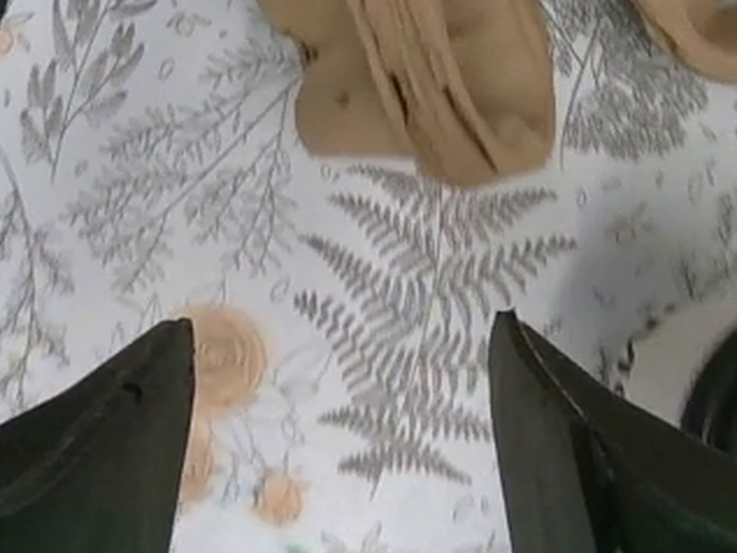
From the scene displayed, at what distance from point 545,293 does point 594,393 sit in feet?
0.761

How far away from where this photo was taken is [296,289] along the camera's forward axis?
0.334m

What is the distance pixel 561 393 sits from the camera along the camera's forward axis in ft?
0.361

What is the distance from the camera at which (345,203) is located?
33.3cm

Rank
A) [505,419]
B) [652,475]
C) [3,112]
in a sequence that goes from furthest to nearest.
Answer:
1. [3,112]
2. [505,419]
3. [652,475]

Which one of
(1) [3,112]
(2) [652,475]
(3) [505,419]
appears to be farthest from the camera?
(1) [3,112]

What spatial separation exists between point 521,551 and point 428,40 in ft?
0.470

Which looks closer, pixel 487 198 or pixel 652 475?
pixel 652 475

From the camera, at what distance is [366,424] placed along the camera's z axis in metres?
0.339

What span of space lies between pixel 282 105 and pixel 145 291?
84 millimetres

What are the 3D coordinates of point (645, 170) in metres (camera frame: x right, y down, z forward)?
(0.103, -0.040, 0.340)

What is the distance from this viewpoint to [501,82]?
311mm

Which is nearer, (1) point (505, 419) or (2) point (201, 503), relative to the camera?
(1) point (505, 419)

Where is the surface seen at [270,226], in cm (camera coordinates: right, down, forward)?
(-3.6, -1.8, 33.2)

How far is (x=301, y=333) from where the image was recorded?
335 mm

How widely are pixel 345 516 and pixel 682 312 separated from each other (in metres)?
0.141

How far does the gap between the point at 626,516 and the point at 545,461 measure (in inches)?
1.29

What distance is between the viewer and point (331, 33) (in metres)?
0.263

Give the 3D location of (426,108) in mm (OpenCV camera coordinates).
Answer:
(15, -45, 239)

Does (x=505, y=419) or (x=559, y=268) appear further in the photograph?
(x=559, y=268)

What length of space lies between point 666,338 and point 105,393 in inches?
9.25

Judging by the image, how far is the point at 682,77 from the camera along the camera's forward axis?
0.338 m

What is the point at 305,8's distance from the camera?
10.48 inches
